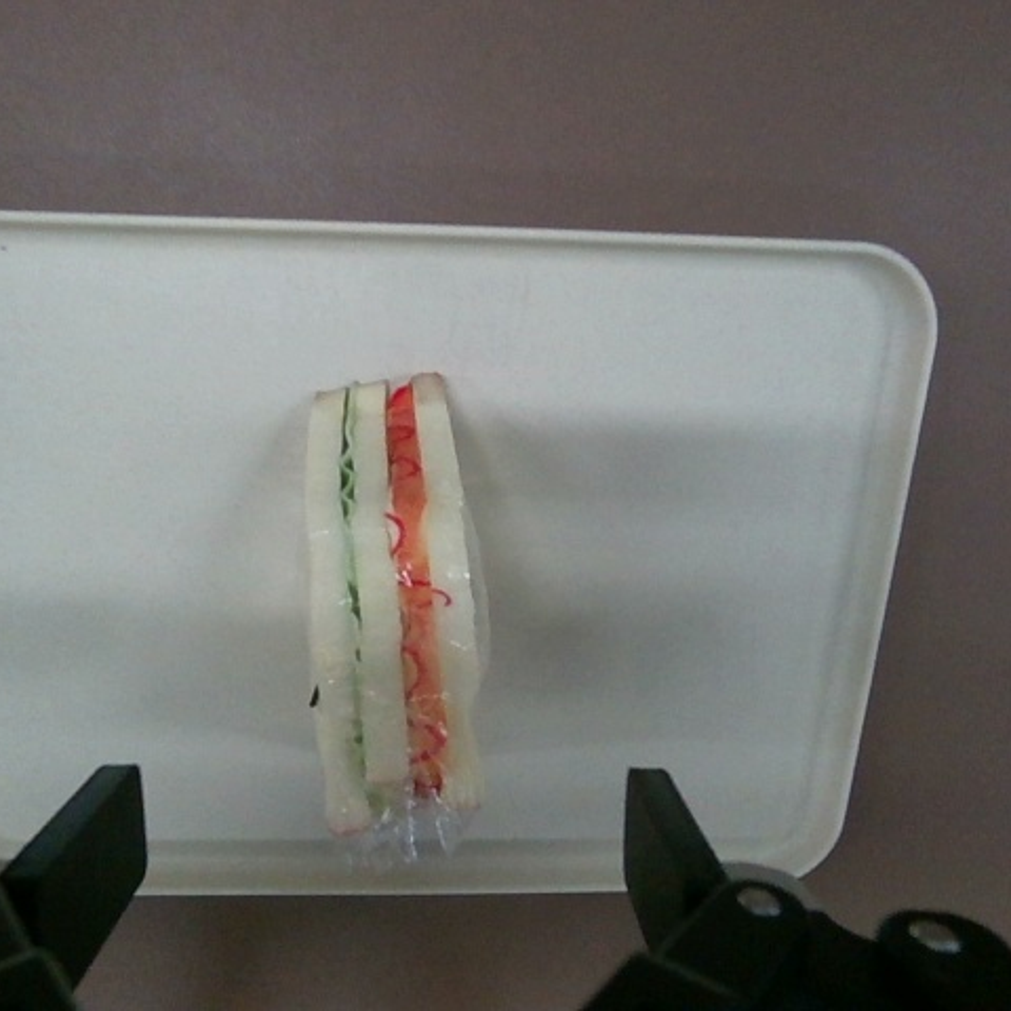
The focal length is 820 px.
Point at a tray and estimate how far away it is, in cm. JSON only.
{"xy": [78, 390], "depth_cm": 29.0}
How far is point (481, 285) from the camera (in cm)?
28.7
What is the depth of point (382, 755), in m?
0.24
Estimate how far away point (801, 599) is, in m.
0.33
